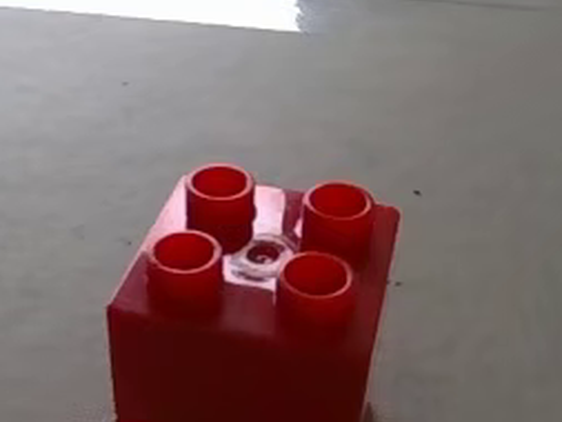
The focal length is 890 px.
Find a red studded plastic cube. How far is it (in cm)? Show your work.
Location: (254, 360)
Edges: (108, 331), (370, 377)
Span in pixels = √((370 − 108)² + (377 − 331)²) = 266 px
Physical span ≈ 3.4 cm
Distance = focal length × physical span ÷ span in pixels = 890 × 3.4 ÷ 266 = 11.4 cm
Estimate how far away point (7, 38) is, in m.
0.260
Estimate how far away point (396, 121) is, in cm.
22.3
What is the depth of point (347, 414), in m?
0.113
